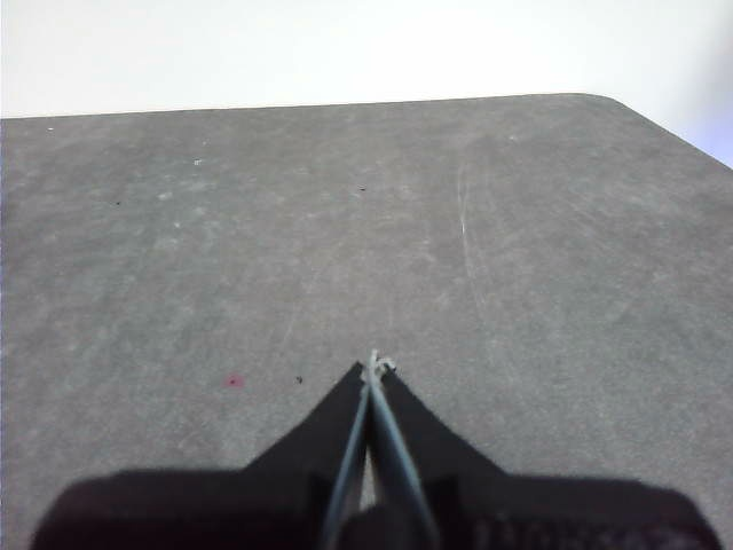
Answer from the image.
(1) Need depth of the surface at (365,151) from the camera.
Solution: Approximately 58.3 centimetres
(2) Given the surface at (493,470) and the surface at (236,401), return the one farther from the camera.
Solution: The surface at (236,401)
(3) Tell me which of the surface at (368,57) and the surface at (456,379) is more distant from the lens.
Solution: The surface at (368,57)
(4) What depth does the camera see the surface at (460,64) at?
Solution: Approximately 71.0 centimetres
(5) Estimate the camera's range to the surface at (515,197).
Solution: Approximately 47.9 centimetres
